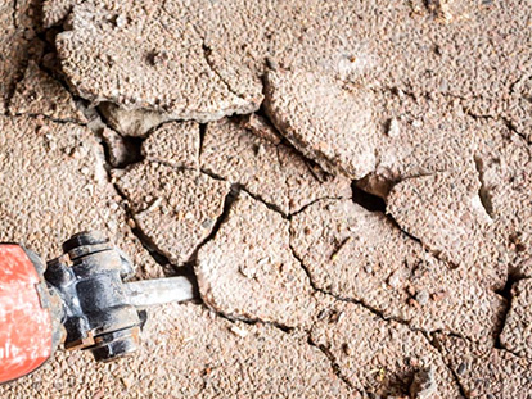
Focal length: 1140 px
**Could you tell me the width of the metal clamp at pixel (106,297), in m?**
0.13

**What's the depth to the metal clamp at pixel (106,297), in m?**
1.38

